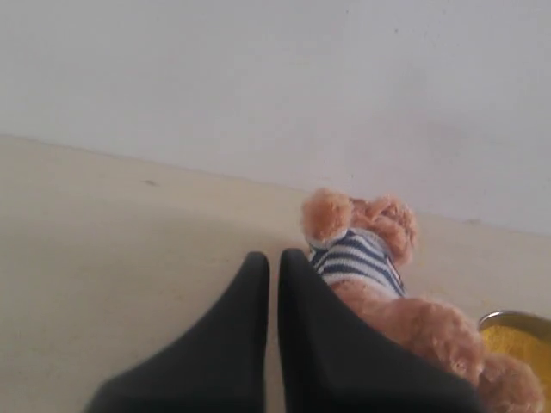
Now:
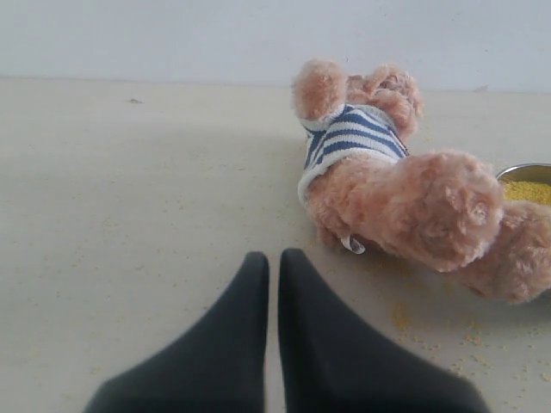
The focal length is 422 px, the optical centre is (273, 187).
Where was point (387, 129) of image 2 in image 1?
[384, 257]
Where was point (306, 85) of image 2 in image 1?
[315, 209]
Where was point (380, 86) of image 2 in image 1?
[381, 213]
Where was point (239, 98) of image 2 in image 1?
[249, 195]
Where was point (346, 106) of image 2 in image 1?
[349, 230]
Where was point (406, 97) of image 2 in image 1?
[404, 229]
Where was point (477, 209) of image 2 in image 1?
[459, 362]
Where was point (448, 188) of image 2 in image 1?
[435, 337]
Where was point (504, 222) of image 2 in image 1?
[483, 374]
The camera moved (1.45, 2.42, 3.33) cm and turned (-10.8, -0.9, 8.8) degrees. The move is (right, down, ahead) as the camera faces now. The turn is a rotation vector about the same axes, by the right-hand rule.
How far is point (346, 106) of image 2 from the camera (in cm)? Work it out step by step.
Same point in image 1: (349, 230)
Lens distortion: small
Without the rotation = (349, 230) rotated by (10.8, 0.9, -8.8) degrees = (356, 138)
Disparity in y = 138 − 106 = 32 px
Pixels from centre = 138 − 187 = -49 px
Depth = (focal length × move down − pixels from centre × move ahead) / disparity = (422 × 2.42 − (-49) × 3.33) / 32 = (1021.24 − (-163.17)) / 32 = 1184.41 / 32 = 37.0 cm
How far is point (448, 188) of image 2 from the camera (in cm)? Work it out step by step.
Same point in image 1: (435, 337)
Lens distortion: small
Without the rotation = (435, 337) rotated by (10.8, 0.9, -8.8) degrees = (450, 227)
Disparity in y = 227 − 188 = 39 px
Pixels from centre = 227 − 187 = 40 px
Depth = (focal length × move down − pixels from centre × move ahead) / disparity = (422 × 2.42 − 40 × 3.33) / 39 = (1021.24 − 133.2) / 39 = 888.04 / 39 = 22.8 cm
